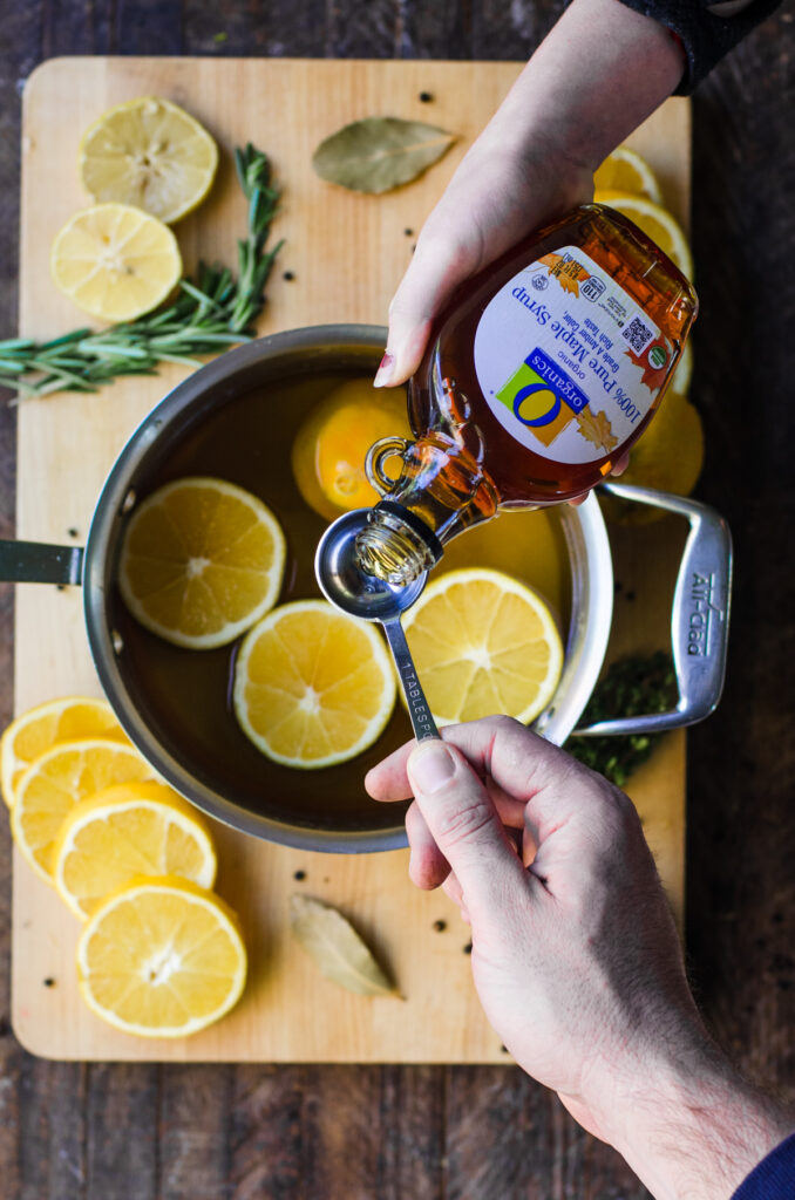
the maple syrup bottle seen at (x=530, y=384) to the pot rim seen at (x=104, y=641) straight line	18.3 cm
lens-to-maple syrup bottle seen at (x=530, y=384) distance	44.4 cm
shallower of the pot rim and the point at (x=786, y=100)	The pot rim
the measuring spoon range from camera	51.7 cm
straight-line distance the cut lemon half seen at (x=201, y=561) to the measuring spoon seen at (x=373, y=605)	8.0 cm
